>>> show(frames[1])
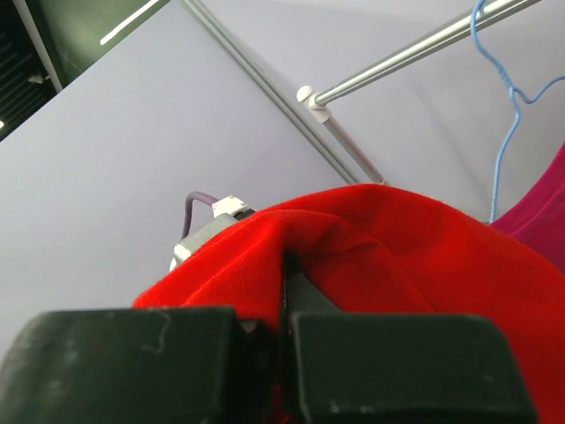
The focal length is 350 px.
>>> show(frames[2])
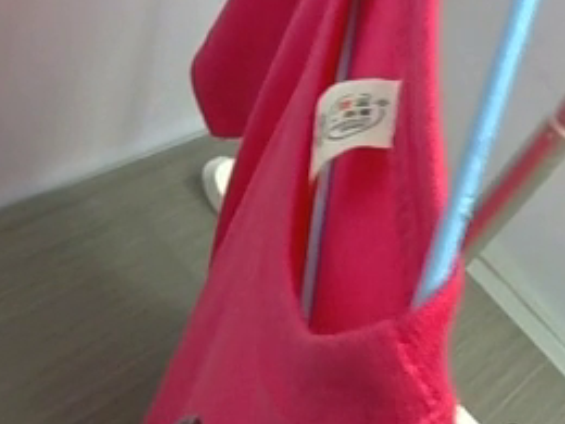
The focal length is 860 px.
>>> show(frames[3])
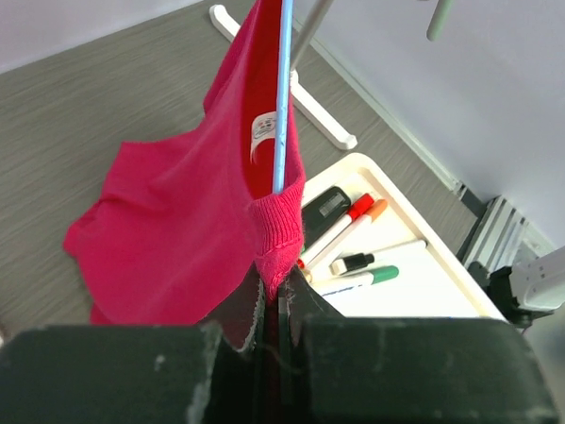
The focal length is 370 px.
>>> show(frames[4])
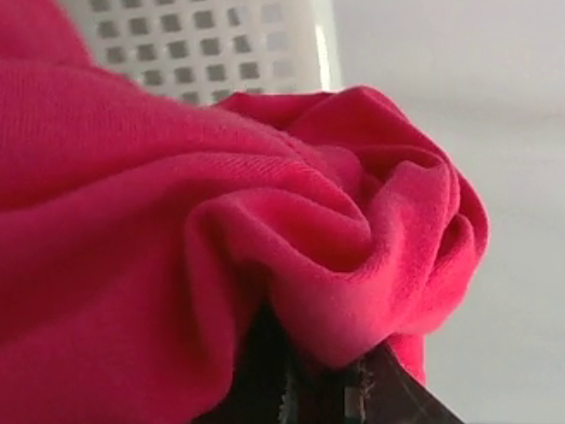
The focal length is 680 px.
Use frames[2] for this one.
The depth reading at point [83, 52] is 562 millimeters.
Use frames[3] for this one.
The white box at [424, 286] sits 344 millimeters from the camera.
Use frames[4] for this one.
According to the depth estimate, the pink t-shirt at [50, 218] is 111 millimeters from the camera.
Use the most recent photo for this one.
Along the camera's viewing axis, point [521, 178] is 374 millimeters out.
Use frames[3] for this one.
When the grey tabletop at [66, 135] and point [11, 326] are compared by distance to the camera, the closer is point [11, 326].
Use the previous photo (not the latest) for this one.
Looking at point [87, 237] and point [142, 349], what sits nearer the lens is point [142, 349].
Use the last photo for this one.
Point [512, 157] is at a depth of 365 millimeters.
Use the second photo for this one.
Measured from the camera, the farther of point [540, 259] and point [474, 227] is point [540, 259].
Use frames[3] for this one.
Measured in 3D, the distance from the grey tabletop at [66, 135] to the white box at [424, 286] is 504 millimeters.
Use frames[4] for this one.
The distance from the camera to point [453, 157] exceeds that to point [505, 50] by 66 millimeters.
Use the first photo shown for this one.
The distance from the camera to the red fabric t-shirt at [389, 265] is 128 millimeters.
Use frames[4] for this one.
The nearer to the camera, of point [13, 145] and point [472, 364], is point [13, 145].
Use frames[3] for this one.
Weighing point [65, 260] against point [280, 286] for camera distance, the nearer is point [280, 286].
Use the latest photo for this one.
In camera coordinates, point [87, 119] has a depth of 114 millimeters.
